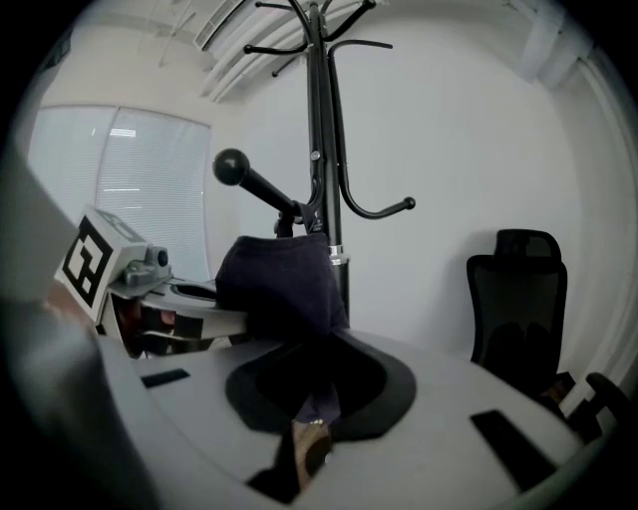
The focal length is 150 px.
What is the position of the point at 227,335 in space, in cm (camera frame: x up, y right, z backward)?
(-6.8, -7.8, -10.5)

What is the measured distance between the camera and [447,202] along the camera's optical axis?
22.32 inches

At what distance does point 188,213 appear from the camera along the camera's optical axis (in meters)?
1.176

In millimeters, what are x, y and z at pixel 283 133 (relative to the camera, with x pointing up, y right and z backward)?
(927, -293, -970)

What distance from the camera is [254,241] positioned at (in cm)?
10.9

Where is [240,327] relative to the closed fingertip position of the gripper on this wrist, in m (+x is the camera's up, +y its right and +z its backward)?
(-0.010, -0.062, -0.006)

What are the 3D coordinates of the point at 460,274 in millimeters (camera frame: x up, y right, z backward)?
(-102, 671, -574)

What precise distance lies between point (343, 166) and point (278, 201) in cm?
11.2

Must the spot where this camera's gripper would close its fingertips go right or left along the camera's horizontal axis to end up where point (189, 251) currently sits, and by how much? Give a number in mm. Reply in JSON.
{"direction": "left", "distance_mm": 1295}

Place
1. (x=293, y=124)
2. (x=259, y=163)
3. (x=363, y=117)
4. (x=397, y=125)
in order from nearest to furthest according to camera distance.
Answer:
1. (x=397, y=125)
2. (x=363, y=117)
3. (x=293, y=124)
4. (x=259, y=163)

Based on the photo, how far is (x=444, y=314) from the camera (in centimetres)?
62.7

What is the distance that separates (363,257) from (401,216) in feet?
0.971

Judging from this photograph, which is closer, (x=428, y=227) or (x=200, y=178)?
(x=428, y=227)

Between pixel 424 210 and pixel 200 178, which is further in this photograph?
pixel 200 178

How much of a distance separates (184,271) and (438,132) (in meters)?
2.178

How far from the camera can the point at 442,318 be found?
633 millimetres

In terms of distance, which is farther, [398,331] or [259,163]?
[259,163]

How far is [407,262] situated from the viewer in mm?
704

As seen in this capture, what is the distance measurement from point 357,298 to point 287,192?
84.5 centimetres

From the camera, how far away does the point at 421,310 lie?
27.05 inches

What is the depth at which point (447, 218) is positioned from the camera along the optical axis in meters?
0.579

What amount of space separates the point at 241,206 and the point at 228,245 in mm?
425

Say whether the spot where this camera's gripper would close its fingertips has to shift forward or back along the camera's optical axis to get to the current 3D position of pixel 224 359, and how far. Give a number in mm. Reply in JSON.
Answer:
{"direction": "back", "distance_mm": 54}

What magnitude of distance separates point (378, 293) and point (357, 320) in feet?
0.771

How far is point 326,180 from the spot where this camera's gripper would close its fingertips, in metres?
0.151

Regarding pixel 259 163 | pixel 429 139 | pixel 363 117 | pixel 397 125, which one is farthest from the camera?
pixel 259 163

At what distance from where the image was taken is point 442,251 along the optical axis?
612 millimetres
